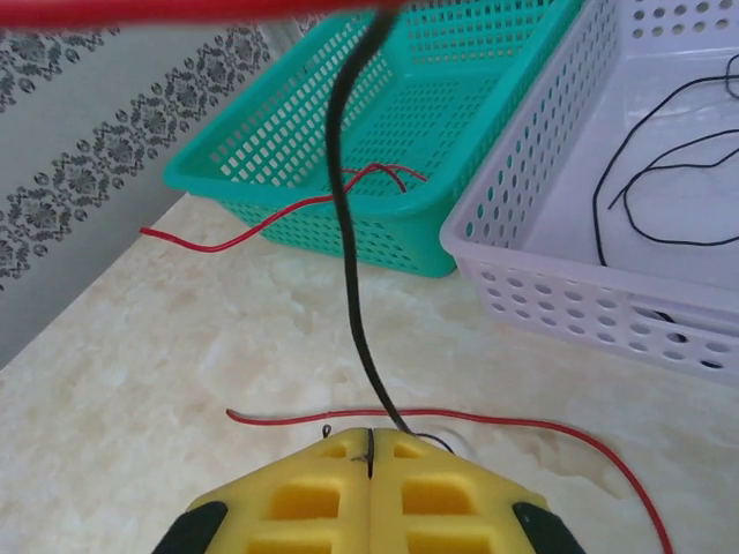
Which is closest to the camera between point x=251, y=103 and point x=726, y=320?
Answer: point x=726, y=320
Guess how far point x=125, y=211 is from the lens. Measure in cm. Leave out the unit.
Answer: 58.4
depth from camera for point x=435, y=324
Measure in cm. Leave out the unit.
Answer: 30.3
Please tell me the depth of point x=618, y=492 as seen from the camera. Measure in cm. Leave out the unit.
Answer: 20.6
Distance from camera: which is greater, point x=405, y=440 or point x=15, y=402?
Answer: point x=15, y=402
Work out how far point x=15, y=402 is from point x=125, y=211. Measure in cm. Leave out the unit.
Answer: 26.3
